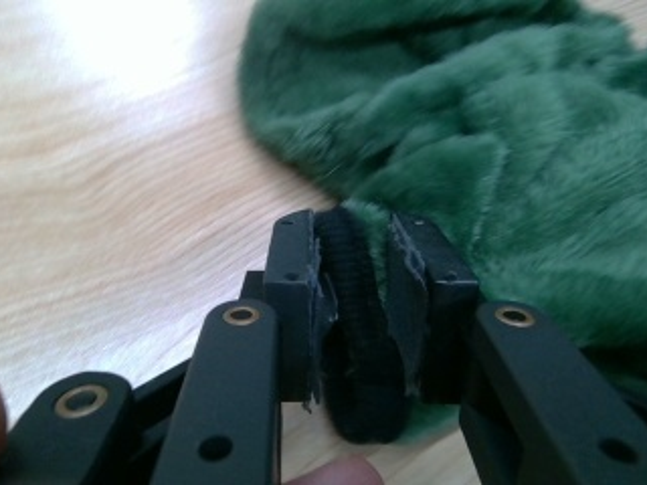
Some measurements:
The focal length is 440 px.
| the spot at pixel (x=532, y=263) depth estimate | 0.10 m. |
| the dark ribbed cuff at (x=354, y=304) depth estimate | 0.09 m. |
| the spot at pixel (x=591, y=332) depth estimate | 0.09 m. |
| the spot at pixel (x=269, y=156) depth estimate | 0.13 m. |
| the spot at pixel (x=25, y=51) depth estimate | 0.13 m. |
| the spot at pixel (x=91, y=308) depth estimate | 0.10 m. |
